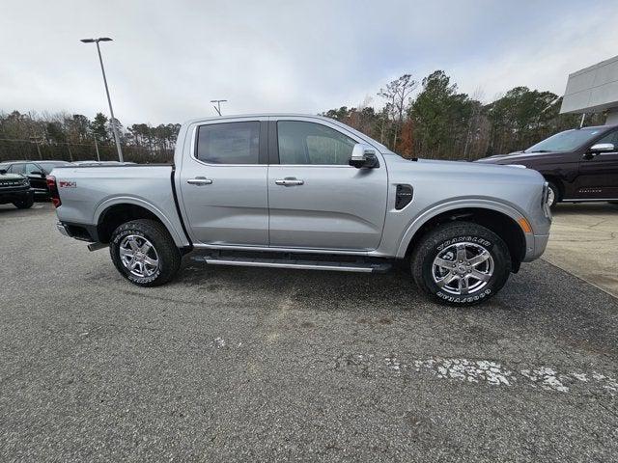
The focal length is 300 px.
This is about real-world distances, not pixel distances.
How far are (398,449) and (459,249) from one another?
187cm

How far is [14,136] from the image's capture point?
30.7m

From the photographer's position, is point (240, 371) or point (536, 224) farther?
point (536, 224)

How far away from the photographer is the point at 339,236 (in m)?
3.02

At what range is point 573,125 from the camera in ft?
122

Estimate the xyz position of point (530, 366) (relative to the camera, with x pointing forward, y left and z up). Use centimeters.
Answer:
(216, -160, -97)

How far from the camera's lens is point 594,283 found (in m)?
3.47

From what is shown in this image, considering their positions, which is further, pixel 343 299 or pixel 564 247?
pixel 564 247

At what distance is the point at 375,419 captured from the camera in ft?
5.73

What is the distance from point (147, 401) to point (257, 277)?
1.98 metres

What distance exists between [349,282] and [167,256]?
83.2 inches

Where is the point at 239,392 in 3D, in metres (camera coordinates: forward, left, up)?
(1.95, 0.45, -1.05)

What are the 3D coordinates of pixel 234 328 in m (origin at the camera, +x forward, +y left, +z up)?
(2.69, 0.67, -0.87)

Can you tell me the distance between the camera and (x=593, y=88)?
715 inches

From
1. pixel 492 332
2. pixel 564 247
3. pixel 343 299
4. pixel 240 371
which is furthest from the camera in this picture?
pixel 564 247

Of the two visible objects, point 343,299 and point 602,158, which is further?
point 602,158

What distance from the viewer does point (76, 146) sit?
33594 mm

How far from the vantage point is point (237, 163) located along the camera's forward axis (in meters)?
3.13

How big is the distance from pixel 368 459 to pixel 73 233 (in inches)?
160

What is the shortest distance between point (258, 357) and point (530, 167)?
23.7 feet

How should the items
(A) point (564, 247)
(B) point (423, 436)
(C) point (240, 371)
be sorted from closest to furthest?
(B) point (423, 436) < (C) point (240, 371) < (A) point (564, 247)

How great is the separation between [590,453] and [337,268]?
1986mm

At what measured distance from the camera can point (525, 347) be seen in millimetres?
2359
